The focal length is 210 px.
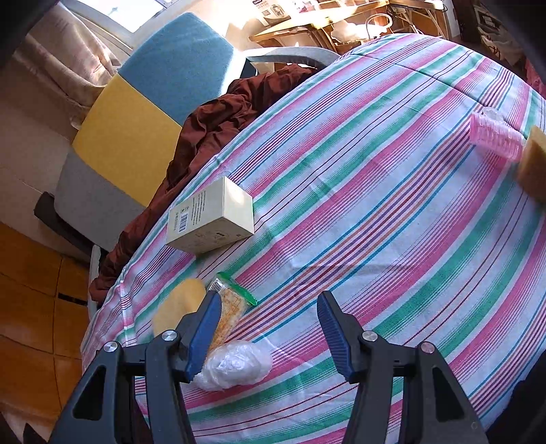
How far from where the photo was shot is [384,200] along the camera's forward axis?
0.158 meters

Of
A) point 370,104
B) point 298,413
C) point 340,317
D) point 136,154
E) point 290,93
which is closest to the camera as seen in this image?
point 340,317

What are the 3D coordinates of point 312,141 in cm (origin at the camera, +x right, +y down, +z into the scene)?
(5.0, -11.1, 22.0)

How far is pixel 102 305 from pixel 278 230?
21.97 inches

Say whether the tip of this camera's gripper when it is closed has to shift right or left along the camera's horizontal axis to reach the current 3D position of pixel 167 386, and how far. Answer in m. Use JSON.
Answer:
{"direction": "left", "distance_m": 0.033}

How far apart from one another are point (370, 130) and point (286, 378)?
25.5 cm

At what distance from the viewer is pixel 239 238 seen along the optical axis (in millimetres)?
220

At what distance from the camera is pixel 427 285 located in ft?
0.406

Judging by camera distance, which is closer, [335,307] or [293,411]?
[335,307]

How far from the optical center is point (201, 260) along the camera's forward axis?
0.805 ft

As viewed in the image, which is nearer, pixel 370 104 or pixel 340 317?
pixel 340 317

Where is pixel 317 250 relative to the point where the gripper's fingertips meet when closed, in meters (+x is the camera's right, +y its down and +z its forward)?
(0.041, -0.026, 0.048)

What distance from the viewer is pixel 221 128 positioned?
0.391 m

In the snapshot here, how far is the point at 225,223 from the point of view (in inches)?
7.72

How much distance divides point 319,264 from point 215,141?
0.326 meters

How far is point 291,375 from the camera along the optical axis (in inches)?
5.96

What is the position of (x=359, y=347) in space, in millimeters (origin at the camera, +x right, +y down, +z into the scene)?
(36, 43, 69)

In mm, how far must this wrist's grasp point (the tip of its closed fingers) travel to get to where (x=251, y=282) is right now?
74

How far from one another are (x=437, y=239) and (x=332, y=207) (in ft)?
0.323

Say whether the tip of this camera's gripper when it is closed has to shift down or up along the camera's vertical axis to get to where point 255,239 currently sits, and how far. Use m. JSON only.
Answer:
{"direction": "up", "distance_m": 0.035}

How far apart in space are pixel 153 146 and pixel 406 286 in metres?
0.893

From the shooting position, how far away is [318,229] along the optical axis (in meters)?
0.182

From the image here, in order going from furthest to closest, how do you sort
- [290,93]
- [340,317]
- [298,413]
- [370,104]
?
[290,93]
[370,104]
[298,413]
[340,317]

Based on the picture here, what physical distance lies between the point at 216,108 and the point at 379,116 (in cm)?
36.8

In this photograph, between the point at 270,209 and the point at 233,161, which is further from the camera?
the point at 233,161

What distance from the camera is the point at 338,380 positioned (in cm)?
13.0

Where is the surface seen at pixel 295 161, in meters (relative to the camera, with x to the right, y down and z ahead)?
(0.030, -0.086, 0.223)
